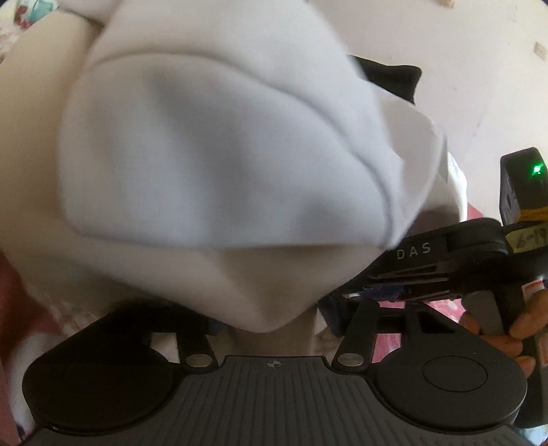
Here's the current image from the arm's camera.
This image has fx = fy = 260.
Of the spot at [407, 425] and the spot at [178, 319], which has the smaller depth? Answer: spot at [407, 425]
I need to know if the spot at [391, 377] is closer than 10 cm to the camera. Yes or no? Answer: Yes.
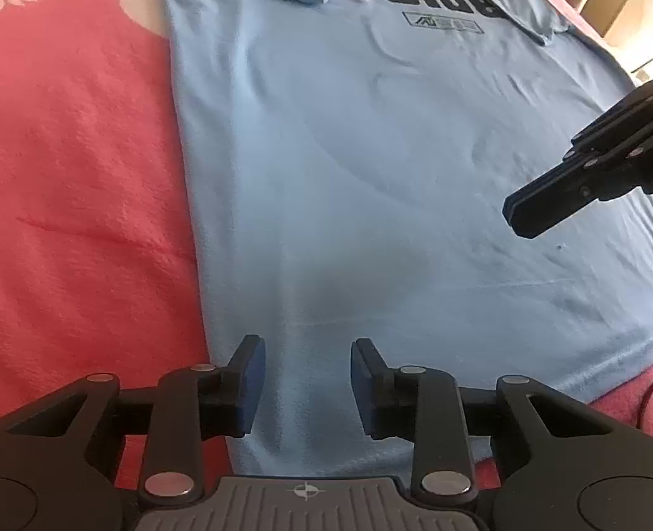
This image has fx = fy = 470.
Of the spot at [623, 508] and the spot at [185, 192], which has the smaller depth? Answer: spot at [623, 508]
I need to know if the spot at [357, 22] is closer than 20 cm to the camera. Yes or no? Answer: No.
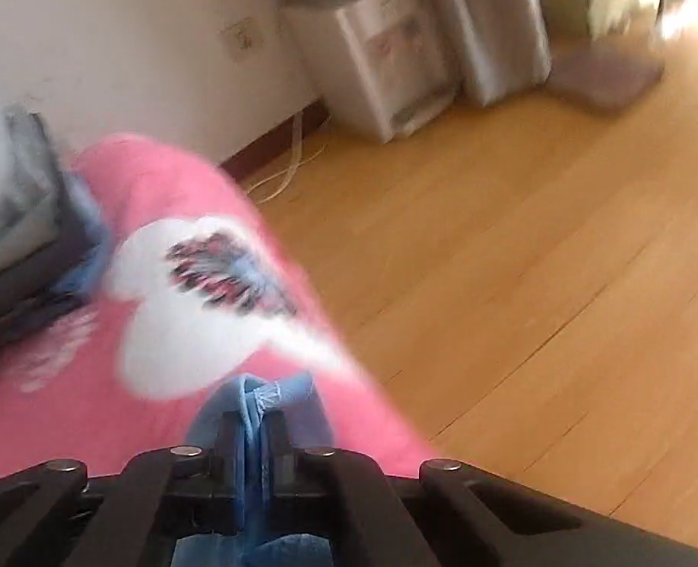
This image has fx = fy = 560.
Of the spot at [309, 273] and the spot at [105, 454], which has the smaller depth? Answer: spot at [105, 454]
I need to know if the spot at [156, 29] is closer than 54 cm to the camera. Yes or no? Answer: No.
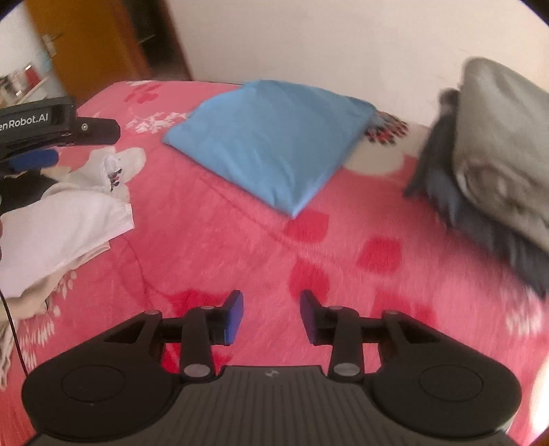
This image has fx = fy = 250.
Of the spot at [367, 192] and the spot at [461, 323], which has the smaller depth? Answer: spot at [461, 323]
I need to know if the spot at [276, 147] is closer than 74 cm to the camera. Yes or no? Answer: Yes.
